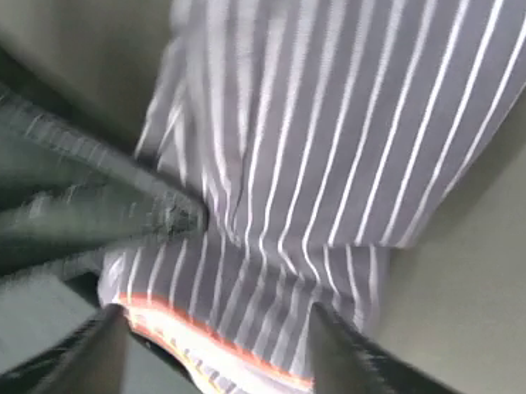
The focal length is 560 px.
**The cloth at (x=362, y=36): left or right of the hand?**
right

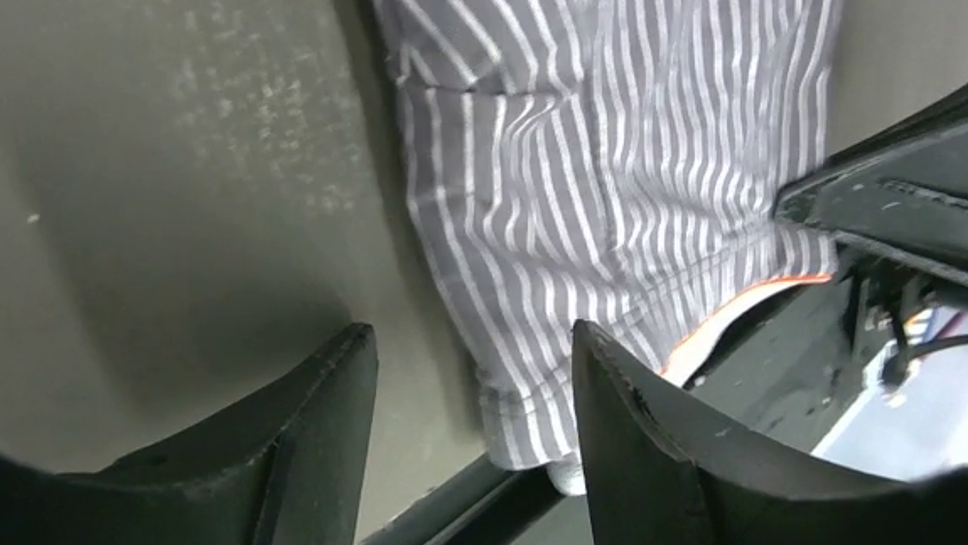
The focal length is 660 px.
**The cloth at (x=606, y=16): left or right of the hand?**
right

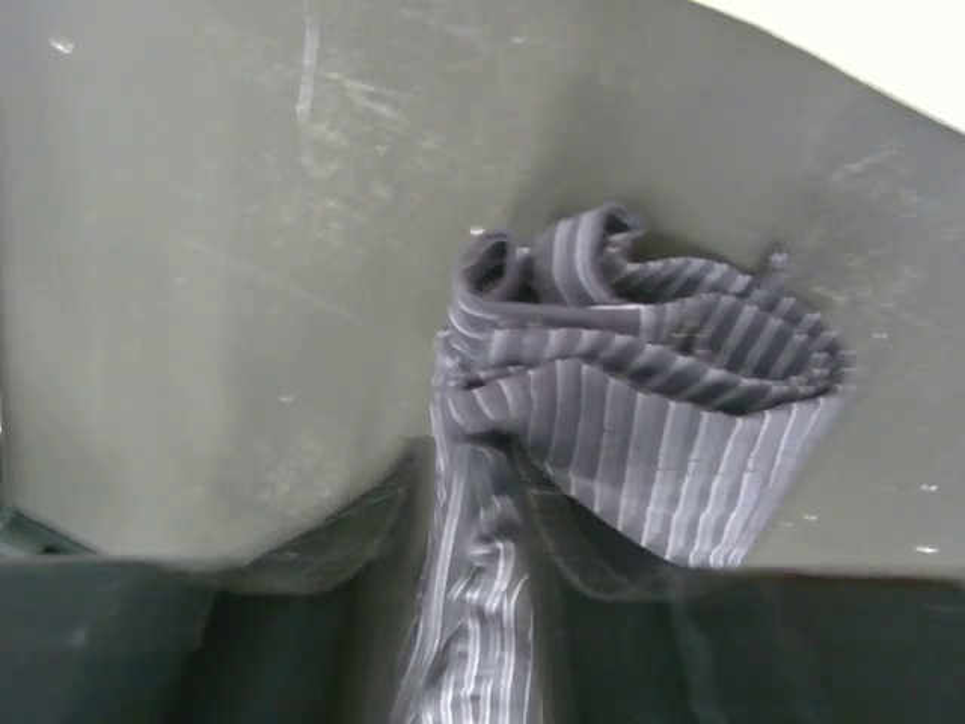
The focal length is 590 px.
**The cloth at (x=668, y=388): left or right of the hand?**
right

